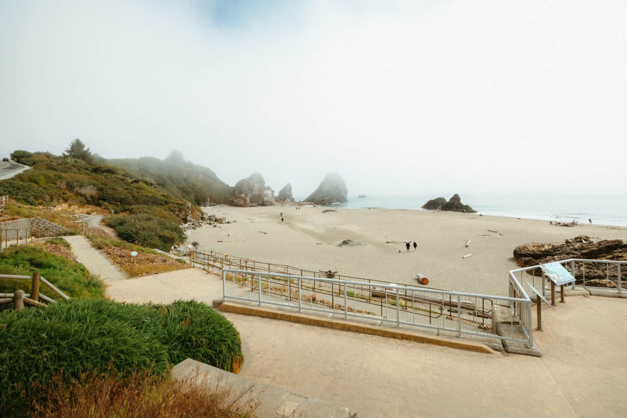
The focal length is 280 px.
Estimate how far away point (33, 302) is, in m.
4.27
